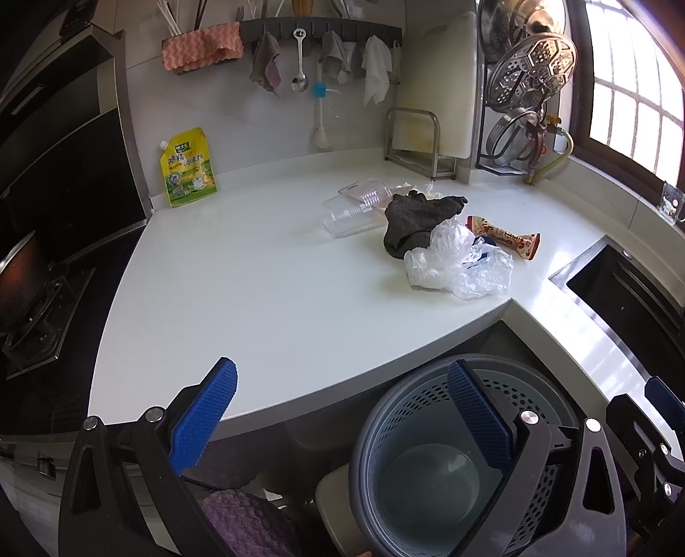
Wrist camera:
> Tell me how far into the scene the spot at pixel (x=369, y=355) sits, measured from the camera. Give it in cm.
21.5
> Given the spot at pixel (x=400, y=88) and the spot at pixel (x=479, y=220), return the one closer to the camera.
spot at pixel (x=479, y=220)
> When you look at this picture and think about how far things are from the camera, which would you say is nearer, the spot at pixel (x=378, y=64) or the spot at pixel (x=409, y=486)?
spot at pixel (x=409, y=486)
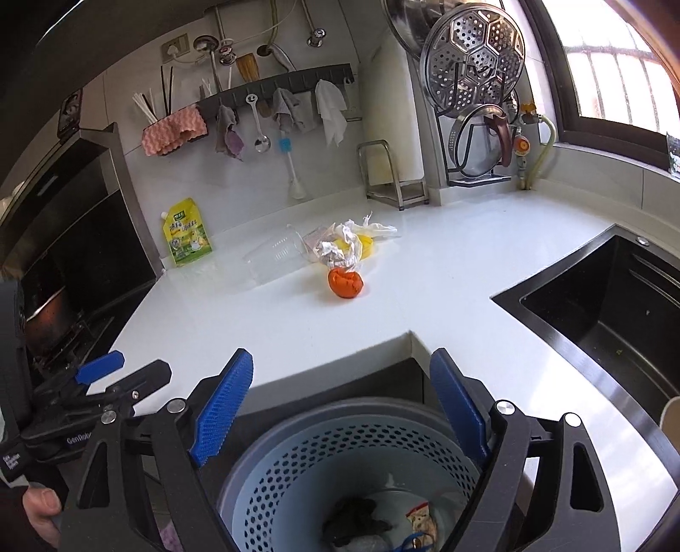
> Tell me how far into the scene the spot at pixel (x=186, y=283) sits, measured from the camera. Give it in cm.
51.2
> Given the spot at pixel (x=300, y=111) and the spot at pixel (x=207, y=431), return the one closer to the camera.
spot at pixel (x=207, y=431)
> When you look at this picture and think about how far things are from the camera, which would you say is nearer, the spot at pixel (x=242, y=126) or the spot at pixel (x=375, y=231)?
spot at pixel (x=375, y=231)
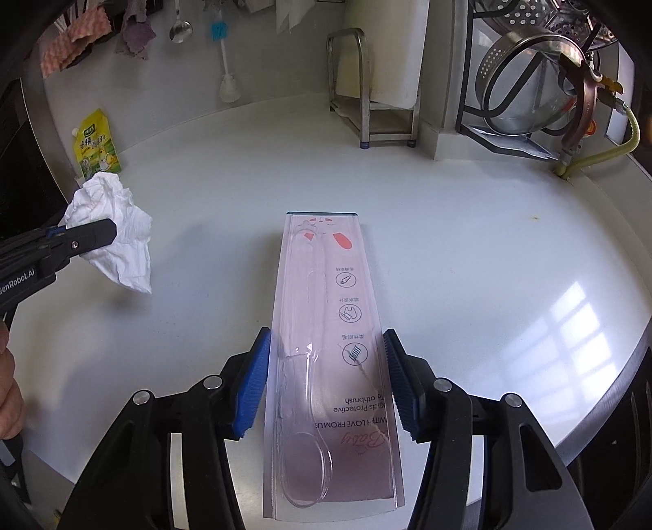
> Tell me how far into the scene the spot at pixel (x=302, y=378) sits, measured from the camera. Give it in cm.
10.7
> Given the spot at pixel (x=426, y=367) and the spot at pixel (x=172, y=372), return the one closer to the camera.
spot at pixel (x=426, y=367)
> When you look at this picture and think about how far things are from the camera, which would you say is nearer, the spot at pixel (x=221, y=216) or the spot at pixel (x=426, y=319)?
spot at pixel (x=426, y=319)
